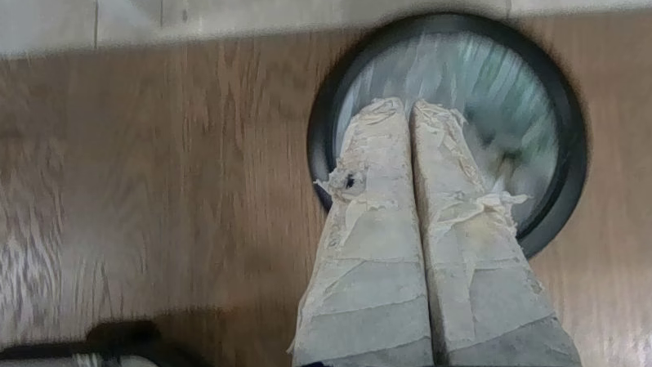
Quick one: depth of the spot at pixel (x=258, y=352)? 28.0 inches or so.
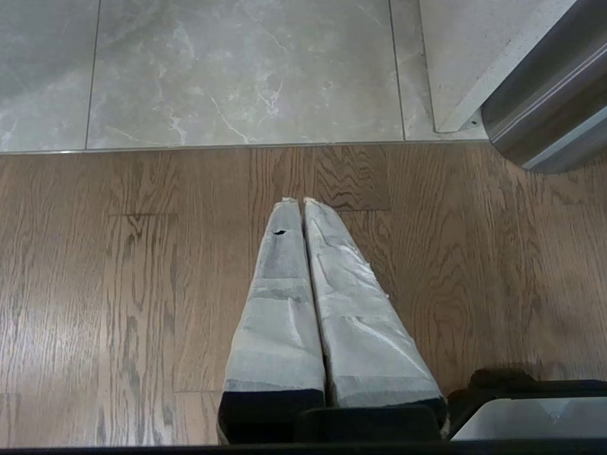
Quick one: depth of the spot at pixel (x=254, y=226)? 29.1 inches or so.
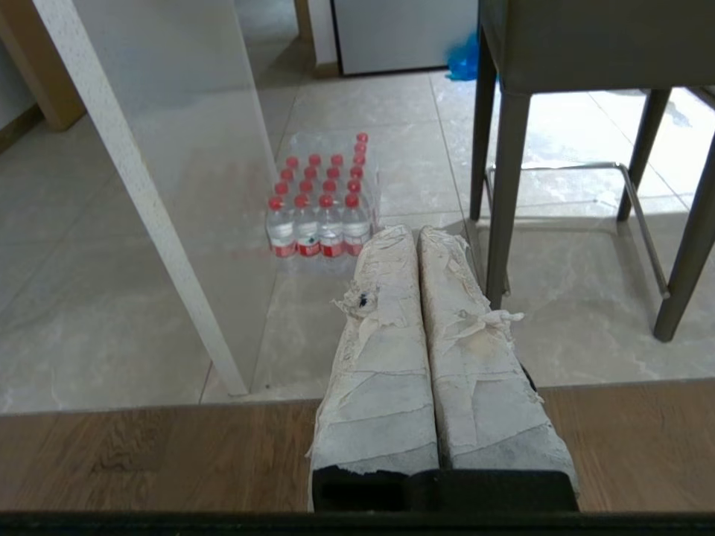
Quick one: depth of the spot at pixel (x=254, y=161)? 44.6 inches or so.
